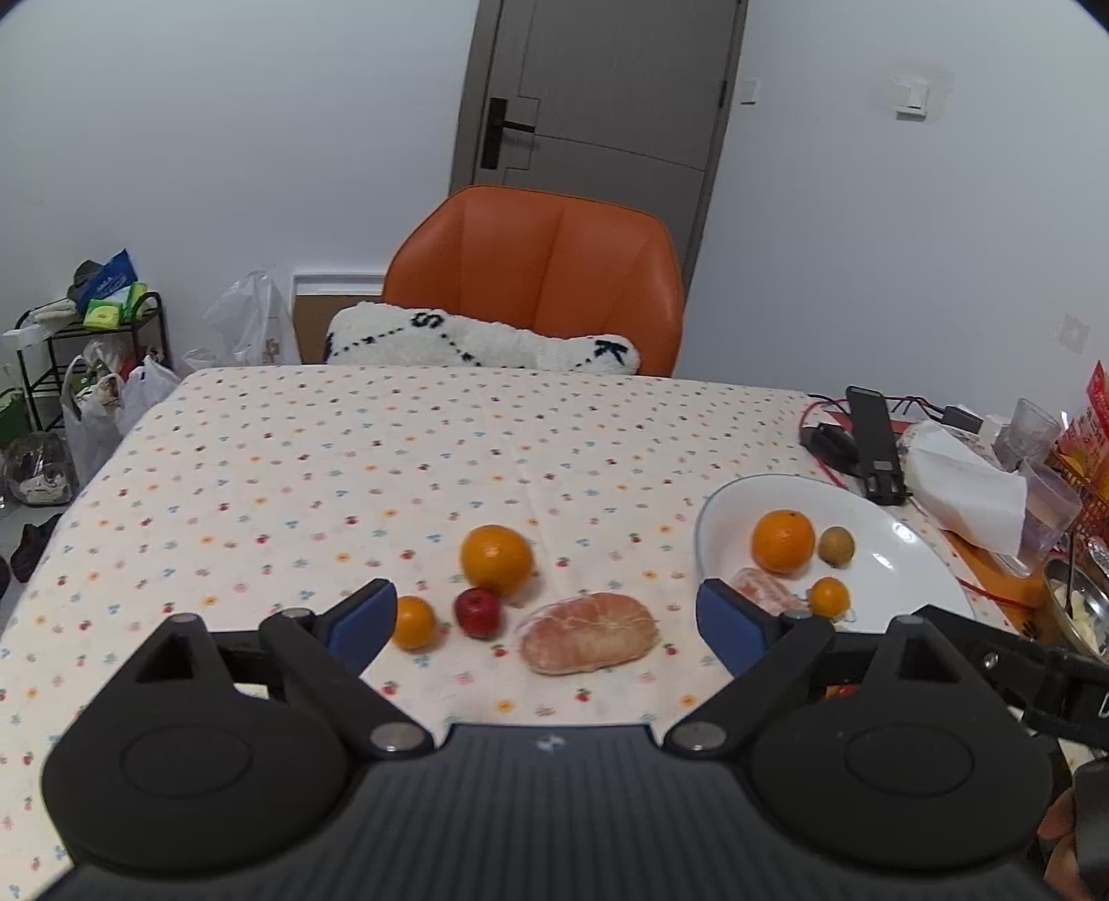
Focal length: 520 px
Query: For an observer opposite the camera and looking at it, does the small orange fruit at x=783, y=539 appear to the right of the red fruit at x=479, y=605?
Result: No
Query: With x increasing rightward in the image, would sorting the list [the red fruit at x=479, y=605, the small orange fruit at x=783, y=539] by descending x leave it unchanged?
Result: No
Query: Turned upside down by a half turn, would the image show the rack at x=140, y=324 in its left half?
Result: No
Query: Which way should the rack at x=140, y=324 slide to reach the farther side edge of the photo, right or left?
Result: Right
